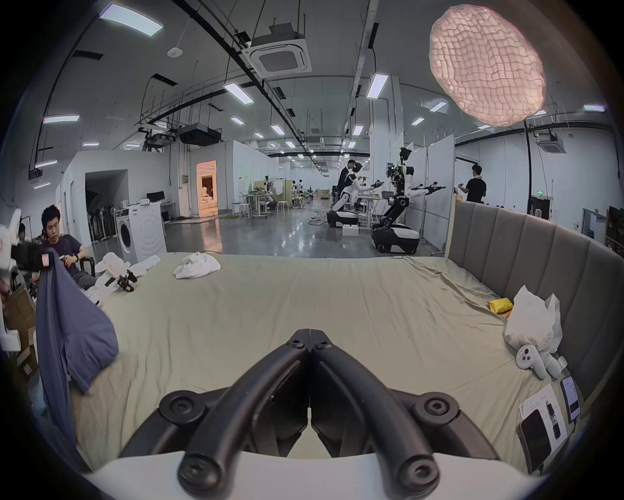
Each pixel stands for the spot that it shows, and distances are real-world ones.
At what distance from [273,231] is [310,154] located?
4095 millimetres

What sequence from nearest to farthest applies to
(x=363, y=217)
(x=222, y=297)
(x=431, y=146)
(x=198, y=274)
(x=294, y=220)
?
(x=222, y=297)
(x=198, y=274)
(x=431, y=146)
(x=363, y=217)
(x=294, y=220)

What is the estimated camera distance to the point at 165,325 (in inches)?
16.02

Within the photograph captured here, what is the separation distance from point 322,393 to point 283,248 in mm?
2846

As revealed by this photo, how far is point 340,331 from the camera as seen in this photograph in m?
0.448

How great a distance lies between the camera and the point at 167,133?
4.518 metres

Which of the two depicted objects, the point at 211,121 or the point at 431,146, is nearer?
the point at 431,146

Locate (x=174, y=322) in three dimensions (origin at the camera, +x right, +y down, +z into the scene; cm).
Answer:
(-41.5, 21.6, 42.6)

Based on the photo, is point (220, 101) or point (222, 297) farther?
point (220, 101)

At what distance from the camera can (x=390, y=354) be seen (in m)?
0.361

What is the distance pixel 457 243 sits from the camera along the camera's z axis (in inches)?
31.95

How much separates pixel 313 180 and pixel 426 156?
4.549m

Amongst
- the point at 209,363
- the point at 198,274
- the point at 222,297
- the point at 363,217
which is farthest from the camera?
the point at 363,217

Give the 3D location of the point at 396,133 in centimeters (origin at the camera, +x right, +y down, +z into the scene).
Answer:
(266.1, -366.3, 465.7)

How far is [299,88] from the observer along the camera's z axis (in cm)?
467.0

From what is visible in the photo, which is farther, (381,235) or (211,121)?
(211,121)

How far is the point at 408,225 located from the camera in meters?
3.724

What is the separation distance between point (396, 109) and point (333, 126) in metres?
2.687

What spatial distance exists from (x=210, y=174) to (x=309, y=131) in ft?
14.293

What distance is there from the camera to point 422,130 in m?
5.136

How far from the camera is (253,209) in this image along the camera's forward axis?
6.243 meters

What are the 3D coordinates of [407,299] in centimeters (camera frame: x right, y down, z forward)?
(33.0, 17.0, 56.9)

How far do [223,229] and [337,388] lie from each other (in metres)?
4.858
